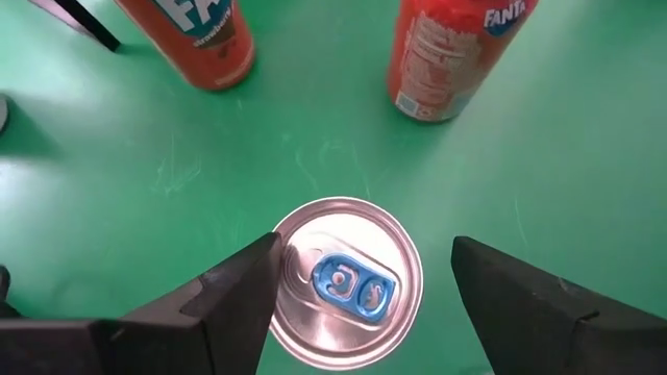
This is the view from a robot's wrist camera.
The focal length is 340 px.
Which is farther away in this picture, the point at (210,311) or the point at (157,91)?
point at (157,91)
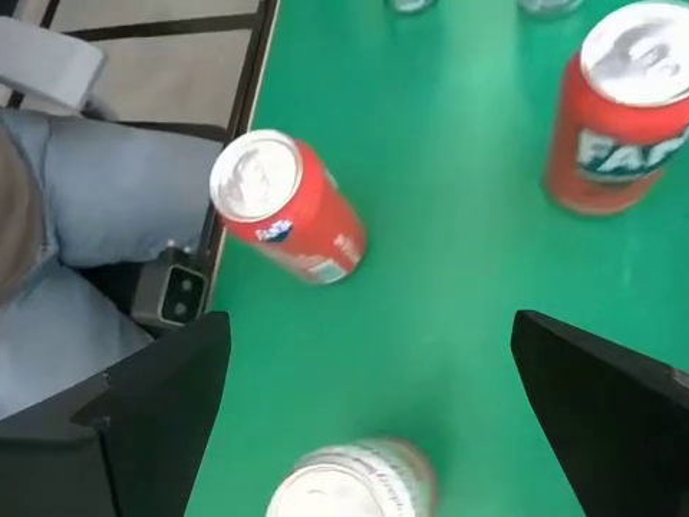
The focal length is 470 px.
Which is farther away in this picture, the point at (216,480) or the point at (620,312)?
point at (216,480)
